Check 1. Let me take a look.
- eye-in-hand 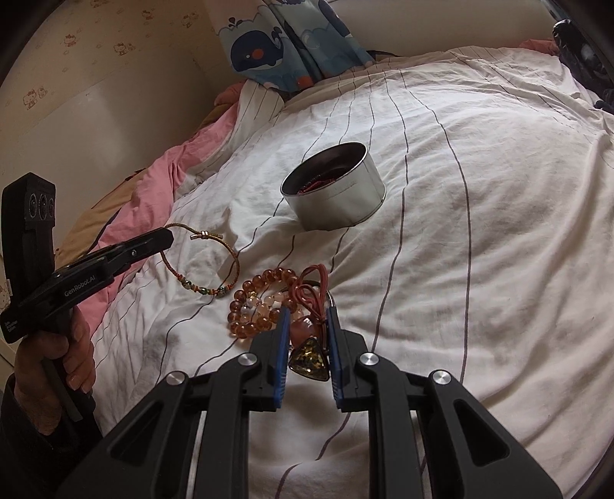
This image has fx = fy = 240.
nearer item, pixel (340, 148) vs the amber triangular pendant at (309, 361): The amber triangular pendant at (309, 361)
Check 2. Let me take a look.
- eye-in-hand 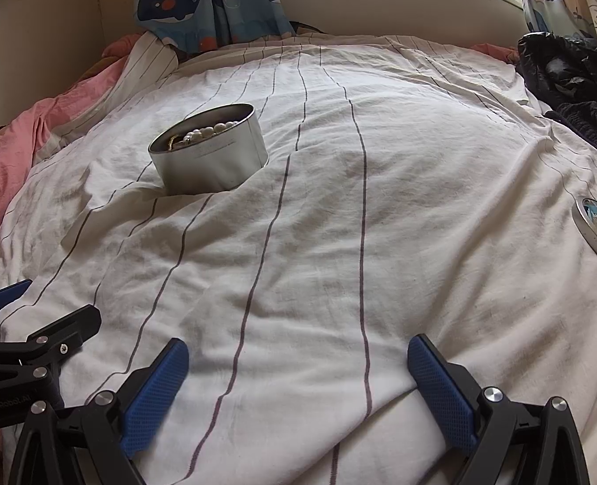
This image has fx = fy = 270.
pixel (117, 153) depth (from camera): 254 mm
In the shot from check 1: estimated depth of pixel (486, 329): 97 mm
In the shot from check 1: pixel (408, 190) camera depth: 181 mm
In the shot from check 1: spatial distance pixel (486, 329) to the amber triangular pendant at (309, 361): 96 mm
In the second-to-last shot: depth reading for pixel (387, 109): 402 mm
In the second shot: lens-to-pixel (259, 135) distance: 207 mm
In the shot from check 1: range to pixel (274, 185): 323 mm
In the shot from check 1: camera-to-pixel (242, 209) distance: 291 mm
